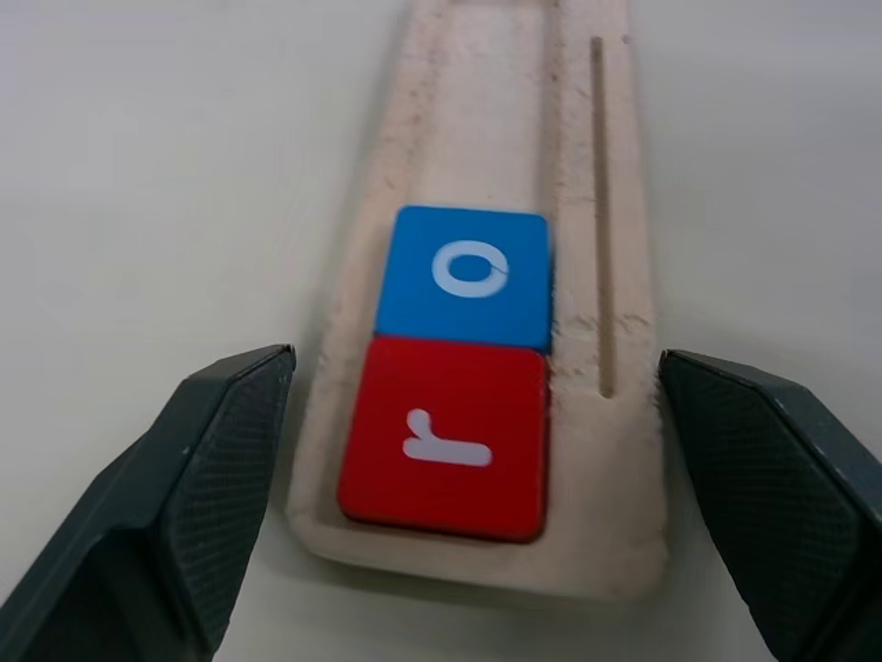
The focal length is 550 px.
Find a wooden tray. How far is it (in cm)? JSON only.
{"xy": [510, 116], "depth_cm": 13.4}
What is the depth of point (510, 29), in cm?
15.1
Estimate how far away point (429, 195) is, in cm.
12.2
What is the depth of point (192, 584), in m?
0.06
